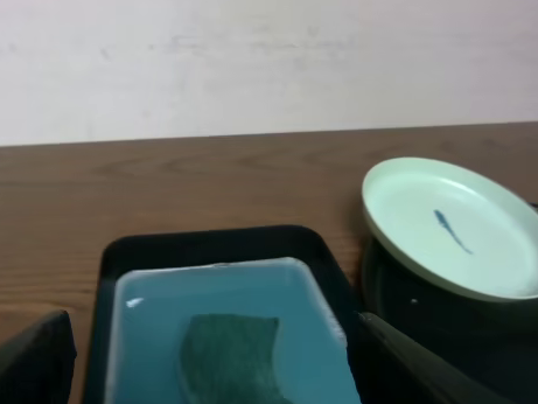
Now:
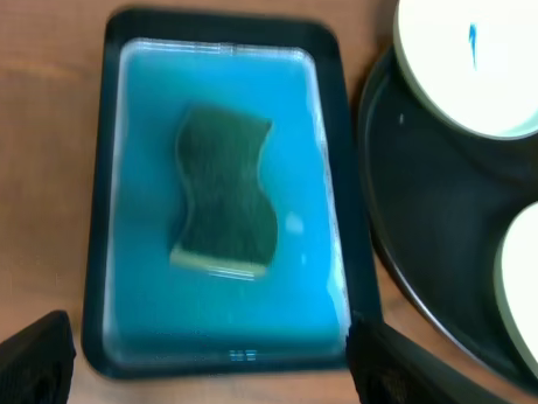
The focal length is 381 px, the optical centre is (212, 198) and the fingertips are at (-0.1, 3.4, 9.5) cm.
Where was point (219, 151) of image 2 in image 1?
[227, 355]
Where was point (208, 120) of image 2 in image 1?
[209, 325]
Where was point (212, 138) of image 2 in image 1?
[217, 342]
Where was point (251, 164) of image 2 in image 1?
[266, 366]
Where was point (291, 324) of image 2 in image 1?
out of view
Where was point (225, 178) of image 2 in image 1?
[239, 387]
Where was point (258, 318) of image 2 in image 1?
out of view
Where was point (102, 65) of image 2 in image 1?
[95, 297]
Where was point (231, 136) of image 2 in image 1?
[237, 337]
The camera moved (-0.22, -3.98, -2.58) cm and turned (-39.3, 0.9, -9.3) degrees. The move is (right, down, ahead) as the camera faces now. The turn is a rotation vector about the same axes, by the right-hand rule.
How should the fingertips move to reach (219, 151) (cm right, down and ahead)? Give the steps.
Same point in image 1: (227, 355)
Lens distortion: small
Corrected for the turn = (227, 355) rotated by (39.3, -0.9, 9.3) degrees = (217, 83)
Parallax in y = 83 - 151 = -68 px
Pixels from centre = 83 - 198 = -115 px
Depth = (focal length * move down - pixels from centre * move ahead) / parallax = (381 * (-3.98) - (-115) * (-2.58)) / (-68) = (-1516.38 - 296.7) / (-68) = -1813.08 / (-68) = 26.7 cm
Right of the camera = (x - centre x) * depth / focal length = (219 - 212) * 26.7 / 381 = 0.5 cm
Down from the camera = (y - centre y) * depth / focal length = (151 - 198) * 26.7 / 381 = -3.3 cm
From the fingertips = (right, down, depth) - fingertips = (0.5, -3.3, 26.7) - (-0.1, 3.4, 9.5) = (0.6, -6.7, 17.2) cm
If I closed now, would that point be between the fingertips? no
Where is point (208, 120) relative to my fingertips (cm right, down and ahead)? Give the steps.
Same point in image 1: (209, 325)
Lens distortion: small
Corrected for the turn = (209, 325) rotated by (39.3, -0.9, 9.3) degrees = (204, 51)
Parallax in y = 51 - 120 = -69 px
Pixels from centre = 51 - 198 = -147 px
Depth = (focal length * move down - pixels from centre * move ahead) / parallax = (381 * (-3.98) - (-147) * (-2.58)) / (-69) = (-1516.38 - 379.26) / (-69) = -1895.64 / (-69) = 27.5 cm
Right of the camera = (x - centre x) * depth / focal length = (208 - 212) * 27.5 / 381 = -0.3 cm
Down from the camera = (y - centre y) * depth / focal length = (120 - 198) * 27.5 / 381 = -5.6 cm
From the fingertips = (right, down, depth) - fingertips = (-0.3, -5.6, 27.5) - (-0.1, 3.4, 9.5) = (-0.2, -9.0, 18.0) cm
If I closed now, would that point be between the fingertips? no
